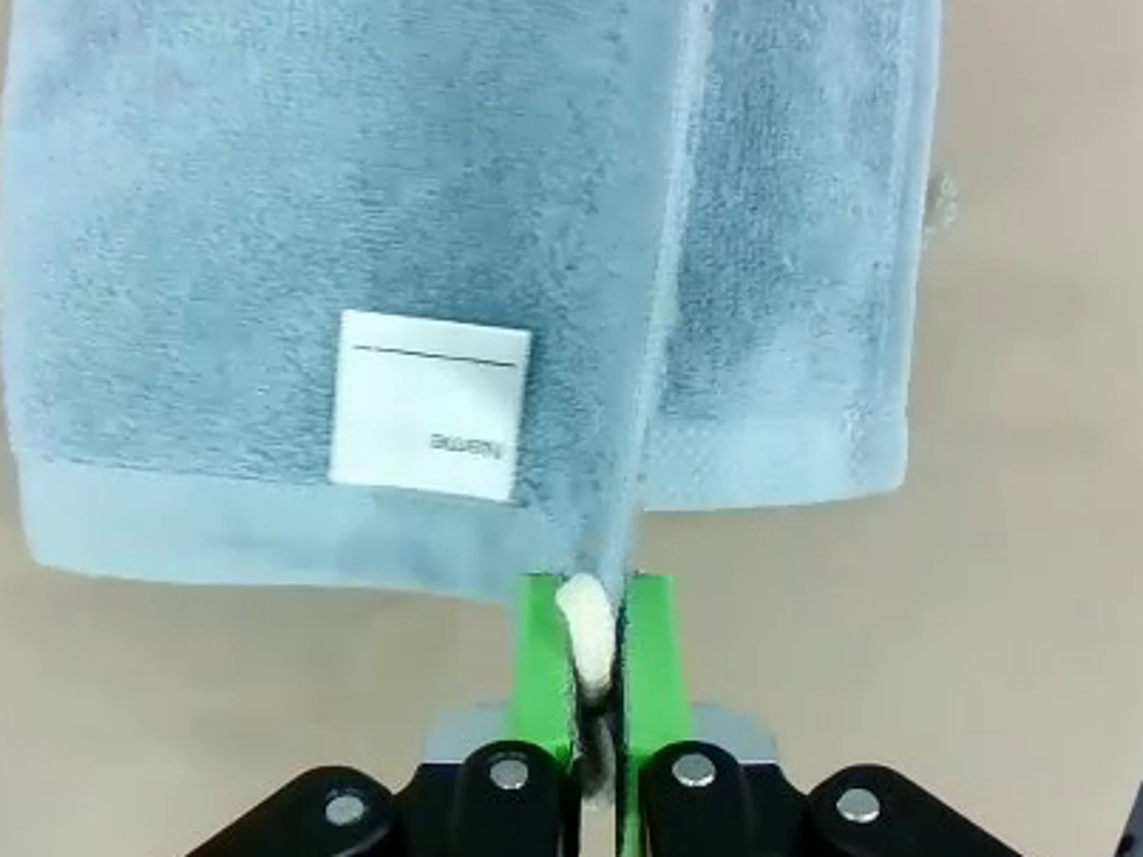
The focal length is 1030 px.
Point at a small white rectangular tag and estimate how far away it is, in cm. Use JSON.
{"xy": [435, 407], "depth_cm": 19.2}
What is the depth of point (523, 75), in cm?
18.1
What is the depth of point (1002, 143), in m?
0.20
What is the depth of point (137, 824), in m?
0.22
